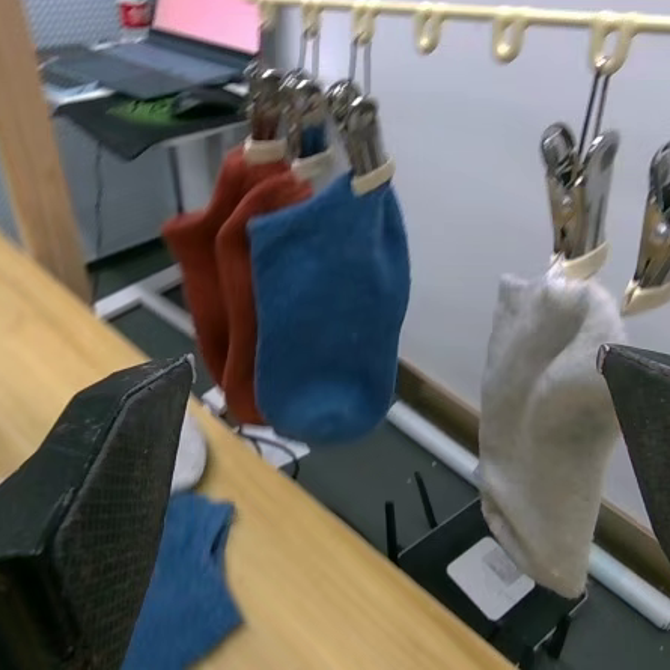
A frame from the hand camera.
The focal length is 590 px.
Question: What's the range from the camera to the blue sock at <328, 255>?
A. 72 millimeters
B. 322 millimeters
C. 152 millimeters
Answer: B

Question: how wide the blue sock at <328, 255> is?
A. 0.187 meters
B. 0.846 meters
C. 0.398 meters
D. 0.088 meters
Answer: D

